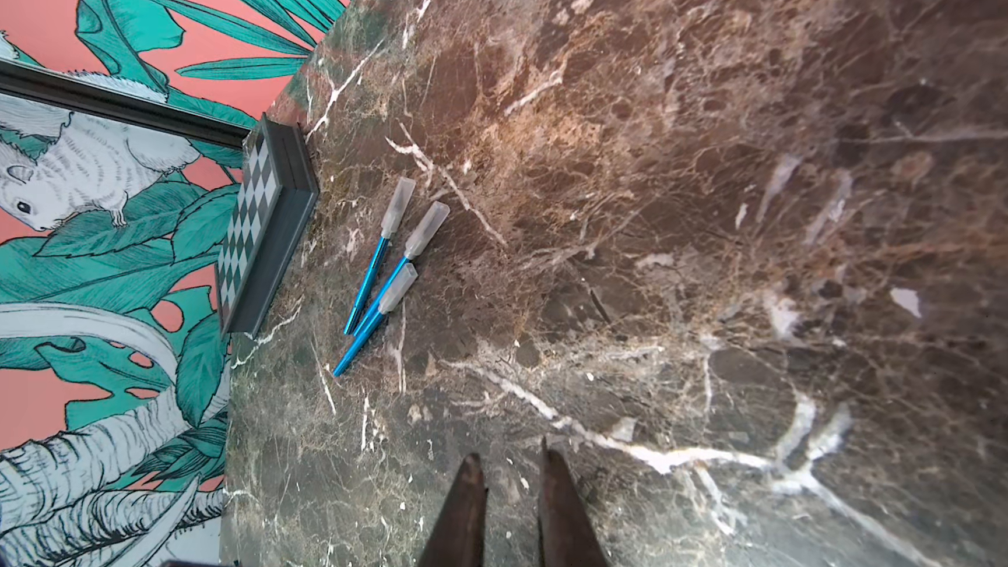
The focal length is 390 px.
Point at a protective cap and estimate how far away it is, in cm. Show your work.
Location: (421, 237)
Endpoints: (406, 258), (443, 204)
Apparent size = sqrt((443 - 406)^2 + (258 - 204)^2) = 65 px
Physical size: about 4.7 cm
Depth = focal length * physical size / apparent size = 390 * 4.7 / 65 = 28.2 cm
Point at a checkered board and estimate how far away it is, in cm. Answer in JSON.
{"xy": [277, 196], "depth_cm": 40.3}
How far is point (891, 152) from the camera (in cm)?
11.8
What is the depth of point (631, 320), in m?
0.17
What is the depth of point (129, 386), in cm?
55.6
